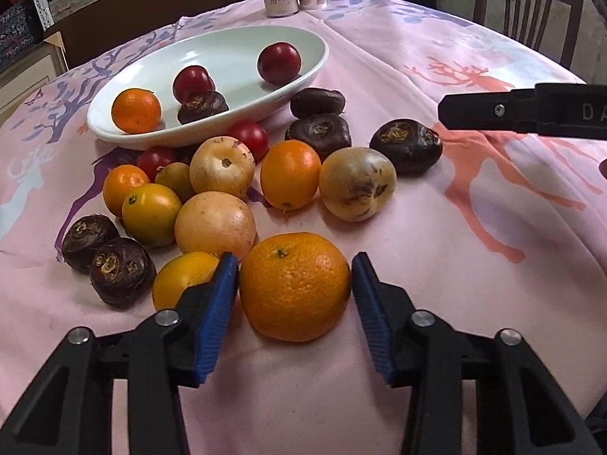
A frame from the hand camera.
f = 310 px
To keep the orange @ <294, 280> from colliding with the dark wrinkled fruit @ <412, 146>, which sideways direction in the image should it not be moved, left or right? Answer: right
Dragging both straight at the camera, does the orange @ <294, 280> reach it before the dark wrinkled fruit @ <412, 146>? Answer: yes
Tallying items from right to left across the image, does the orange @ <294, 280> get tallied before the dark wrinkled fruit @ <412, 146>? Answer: no
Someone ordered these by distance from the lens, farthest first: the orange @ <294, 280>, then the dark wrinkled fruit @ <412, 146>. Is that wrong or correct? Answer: wrong
